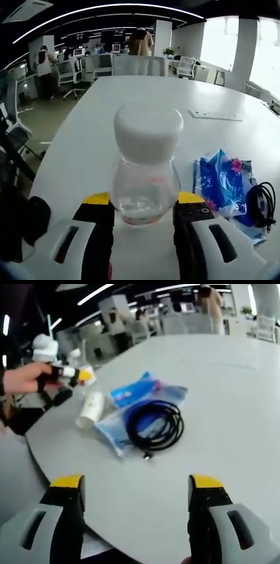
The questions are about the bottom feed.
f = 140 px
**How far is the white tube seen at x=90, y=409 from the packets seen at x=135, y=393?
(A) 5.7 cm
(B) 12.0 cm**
(B) 12.0 cm

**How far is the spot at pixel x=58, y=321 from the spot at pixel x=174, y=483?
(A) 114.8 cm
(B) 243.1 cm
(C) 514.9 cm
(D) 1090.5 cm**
(C) 514.9 cm

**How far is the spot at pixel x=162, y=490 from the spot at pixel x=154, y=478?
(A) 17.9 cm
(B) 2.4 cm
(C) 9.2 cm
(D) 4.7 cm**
(B) 2.4 cm

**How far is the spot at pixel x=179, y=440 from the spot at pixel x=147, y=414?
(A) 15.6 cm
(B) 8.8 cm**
(B) 8.8 cm

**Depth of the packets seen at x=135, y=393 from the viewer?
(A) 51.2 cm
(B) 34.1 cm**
(B) 34.1 cm

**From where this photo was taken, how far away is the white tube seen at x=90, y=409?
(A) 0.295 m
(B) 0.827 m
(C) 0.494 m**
(A) 0.295 m

